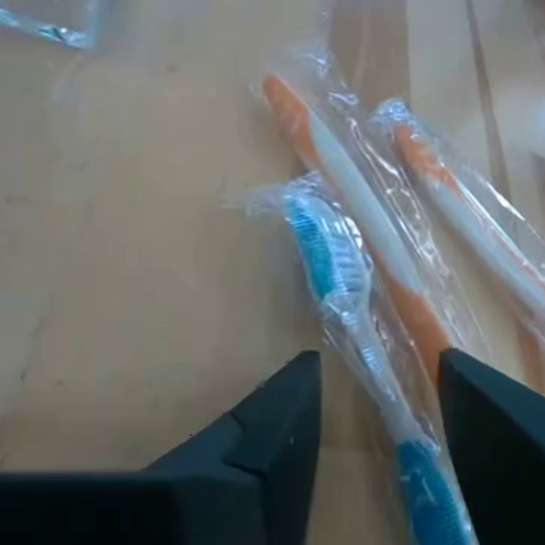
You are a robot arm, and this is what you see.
tool-frame move to the blue toothbrush at (353, 327) - Left by 0.007 m / up by 0.004 m / forward by 0.010 m
